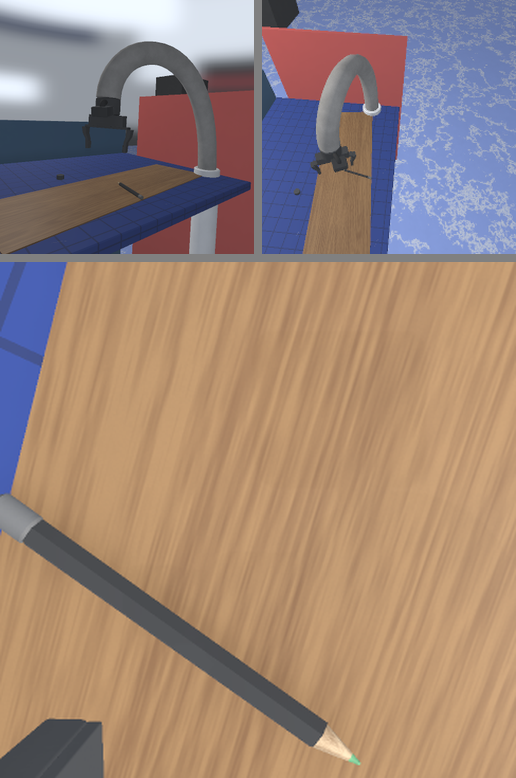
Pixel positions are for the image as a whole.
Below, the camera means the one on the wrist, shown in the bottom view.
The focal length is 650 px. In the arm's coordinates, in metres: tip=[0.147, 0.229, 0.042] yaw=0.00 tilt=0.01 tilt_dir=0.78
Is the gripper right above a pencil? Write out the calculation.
Pencil: at (164, 623)
Where the gripper would land: (406, 590)
Offset right in the image ≈ -0.071 m
Offset up in the image ≈ -0.009 m
Image right, in the arm's axes = (cos(yaw), sin(yaw)) = (cos(0.00), sin(0.00)) = (1.000, 0.000)
Image up, in the arm's axes = (-sin(yaw), cos(yaw)) = (0.000, 1.000)
Move = offset right · image right + offset up · image up = -0.071 · (1.000, 0.000) + (-0.009) · (0.000, 1.000) = (-0.071, -0.009) m
Goal = tip + move = (0.147, 0.229) + (-0.071, -0.009) = (0.076, 0.220) m
Distance to move = √((-0.071)² + (-0.009)²) = 0.072 m
Lined up (within 0.02 m)? 0.072 ≥ 0.02, so no
